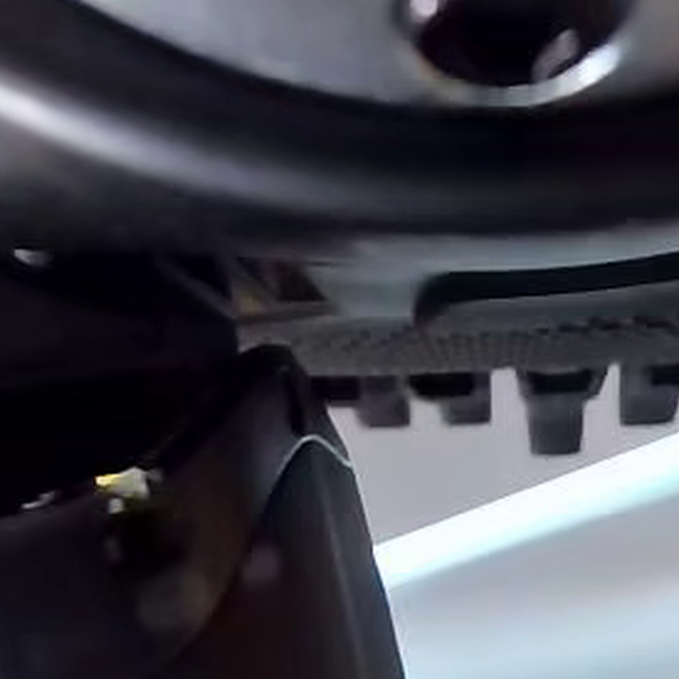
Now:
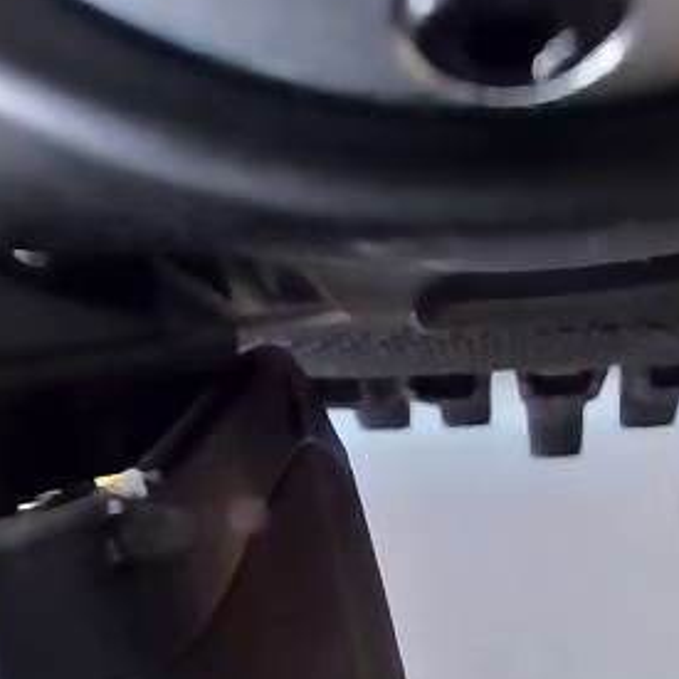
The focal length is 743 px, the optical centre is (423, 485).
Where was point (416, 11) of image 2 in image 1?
moved
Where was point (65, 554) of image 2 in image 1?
on the gripper
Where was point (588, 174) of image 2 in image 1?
on the gripper
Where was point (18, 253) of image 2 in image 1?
on the gripper
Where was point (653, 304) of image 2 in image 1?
on the gripper
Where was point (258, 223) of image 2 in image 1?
on the gripper
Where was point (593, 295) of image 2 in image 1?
on the gripper
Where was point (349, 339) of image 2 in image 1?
on the gripper
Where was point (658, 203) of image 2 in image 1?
on the gripper
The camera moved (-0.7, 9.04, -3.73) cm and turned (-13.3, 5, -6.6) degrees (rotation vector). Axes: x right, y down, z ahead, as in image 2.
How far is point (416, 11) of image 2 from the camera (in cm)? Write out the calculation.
In image 1: it moved, so can't triangulate
Estimated depth: about 5.2 cm
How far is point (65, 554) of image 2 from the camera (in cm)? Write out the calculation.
In image 1: it moves with the camera, so can't triangulate
Estimated depth: about 5.0 cm
